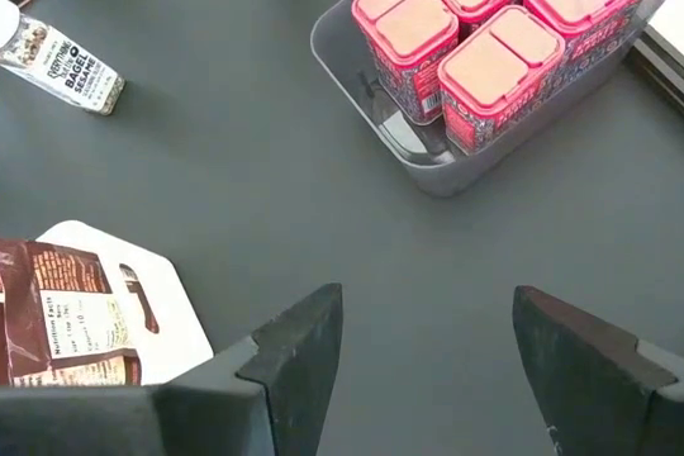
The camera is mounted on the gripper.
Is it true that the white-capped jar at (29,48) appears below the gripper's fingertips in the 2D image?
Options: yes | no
no
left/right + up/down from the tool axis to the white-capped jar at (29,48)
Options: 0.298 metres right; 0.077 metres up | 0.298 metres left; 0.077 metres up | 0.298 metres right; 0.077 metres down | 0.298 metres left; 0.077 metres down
0.298 metres left; 0.077 metres up
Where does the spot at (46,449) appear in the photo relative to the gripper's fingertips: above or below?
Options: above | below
below
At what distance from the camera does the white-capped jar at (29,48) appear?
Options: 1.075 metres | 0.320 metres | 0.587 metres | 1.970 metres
0.320 metres
